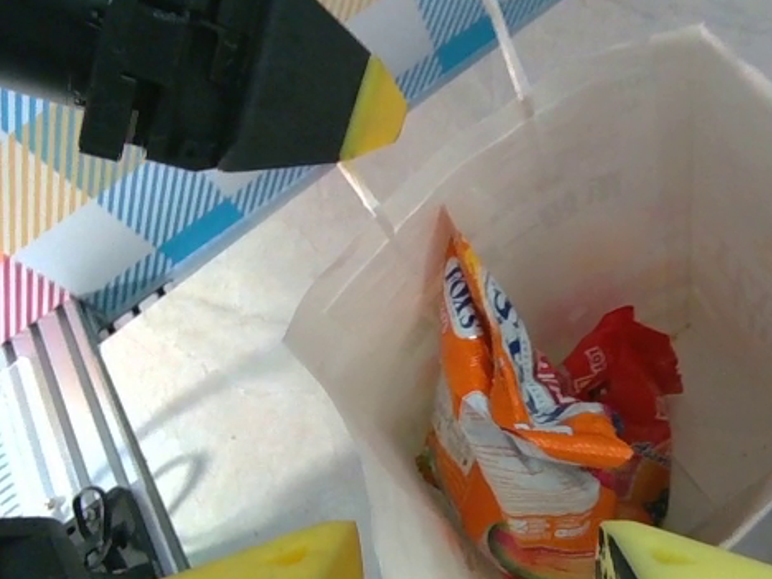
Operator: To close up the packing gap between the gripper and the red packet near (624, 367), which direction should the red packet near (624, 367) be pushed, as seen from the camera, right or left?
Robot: left
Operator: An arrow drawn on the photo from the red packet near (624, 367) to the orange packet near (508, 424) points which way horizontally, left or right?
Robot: left
